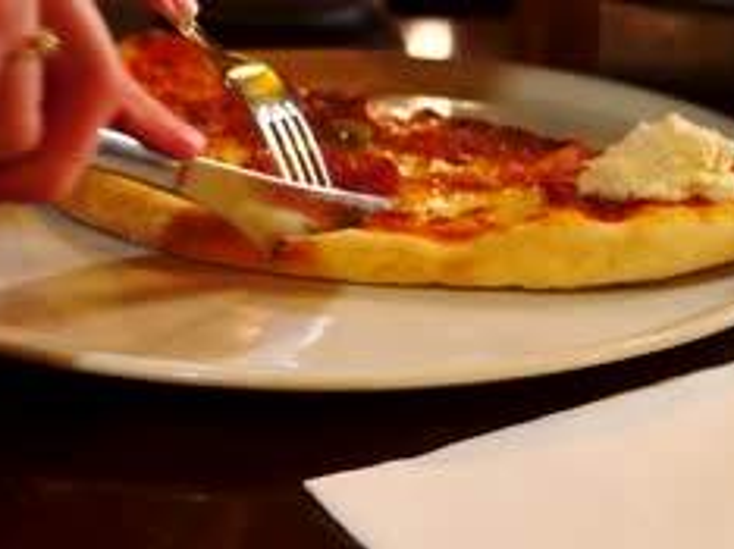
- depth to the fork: 77.6 centimetres
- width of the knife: 1.7 centimetres
